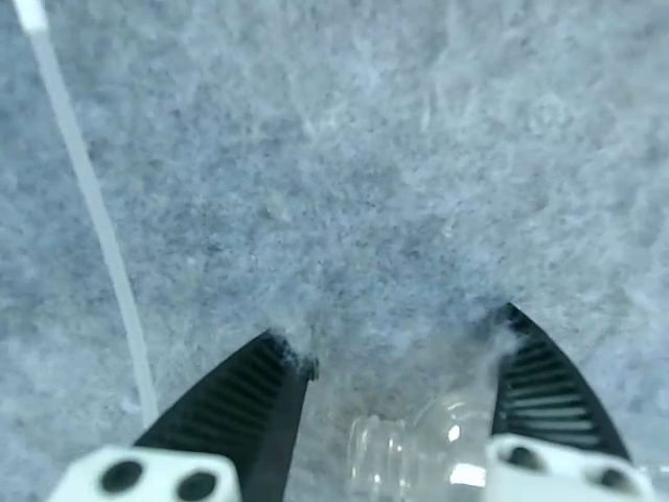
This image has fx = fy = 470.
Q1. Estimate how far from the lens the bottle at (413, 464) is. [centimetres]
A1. 15.3

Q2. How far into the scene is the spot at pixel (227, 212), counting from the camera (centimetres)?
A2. 13.9

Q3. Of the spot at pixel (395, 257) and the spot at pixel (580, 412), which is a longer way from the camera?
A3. spot at pixel (395, 257)

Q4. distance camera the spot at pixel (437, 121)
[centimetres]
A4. 12.4

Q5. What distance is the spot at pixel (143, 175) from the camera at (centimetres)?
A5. 13.7

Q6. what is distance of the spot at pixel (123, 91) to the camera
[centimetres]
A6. 12.9

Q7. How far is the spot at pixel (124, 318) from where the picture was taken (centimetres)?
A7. 15.6

